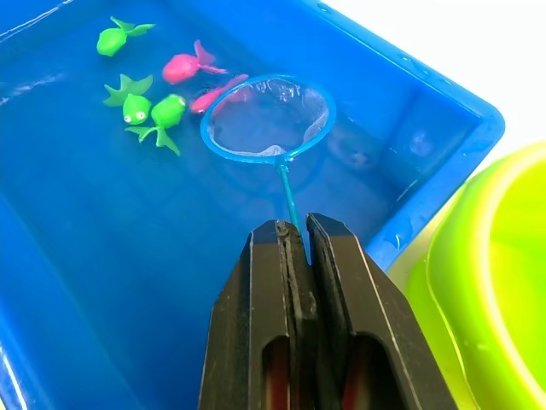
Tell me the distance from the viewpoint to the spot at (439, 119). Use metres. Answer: 0.154 metres
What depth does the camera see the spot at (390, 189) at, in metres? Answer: 0.187 metres
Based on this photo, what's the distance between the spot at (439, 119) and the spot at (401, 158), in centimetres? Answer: 3.6 centimetres
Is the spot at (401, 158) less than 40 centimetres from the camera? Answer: yes
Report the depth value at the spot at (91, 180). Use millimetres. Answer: 198 millimetres
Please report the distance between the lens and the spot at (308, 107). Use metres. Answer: 0.176 metres
